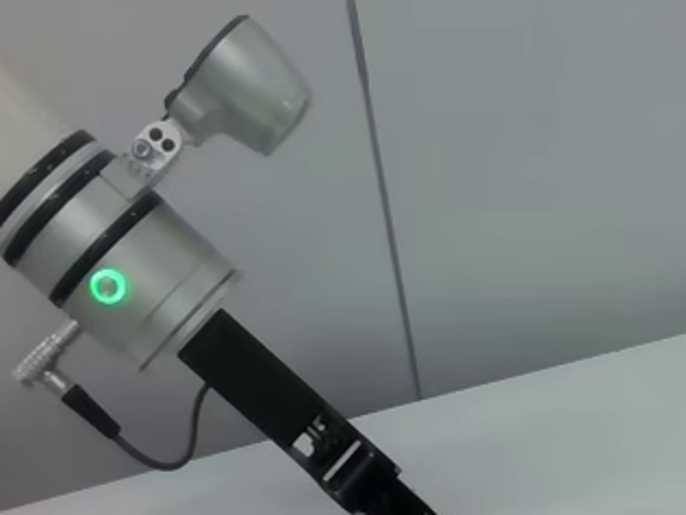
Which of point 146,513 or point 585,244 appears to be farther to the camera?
point 585,244

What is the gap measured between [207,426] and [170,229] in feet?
1.13

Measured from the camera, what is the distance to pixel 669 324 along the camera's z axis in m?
0.83

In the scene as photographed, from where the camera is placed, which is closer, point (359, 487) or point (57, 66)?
point (359, 487)

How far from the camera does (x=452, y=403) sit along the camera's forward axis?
745mm

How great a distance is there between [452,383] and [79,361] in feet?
0.74

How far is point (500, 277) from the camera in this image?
0.81 m

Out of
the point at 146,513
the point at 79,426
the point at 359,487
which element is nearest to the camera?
the point at 359,487

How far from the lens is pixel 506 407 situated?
72.3 centimetres

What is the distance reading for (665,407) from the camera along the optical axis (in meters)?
0.68

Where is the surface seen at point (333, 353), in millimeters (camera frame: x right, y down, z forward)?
(-6, 59, 816)

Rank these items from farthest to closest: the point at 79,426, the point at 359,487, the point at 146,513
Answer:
the point at 79,426, the point at 146,513, the point at 359,487

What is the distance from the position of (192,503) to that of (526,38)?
1.058 feet

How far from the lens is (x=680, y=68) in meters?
0.78

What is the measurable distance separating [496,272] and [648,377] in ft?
0.42

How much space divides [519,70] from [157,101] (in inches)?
8.22

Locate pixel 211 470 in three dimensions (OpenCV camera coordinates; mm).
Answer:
(-70, 115, 725)

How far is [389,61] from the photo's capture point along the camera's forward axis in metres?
0.76

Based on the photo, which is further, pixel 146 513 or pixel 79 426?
pixel 79 426

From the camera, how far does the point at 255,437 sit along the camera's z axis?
31.59 inches

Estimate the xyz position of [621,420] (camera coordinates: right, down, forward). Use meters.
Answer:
(0.146, 0.086, 0.680)

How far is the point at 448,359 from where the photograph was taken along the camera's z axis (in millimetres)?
825

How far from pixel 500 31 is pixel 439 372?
217mm
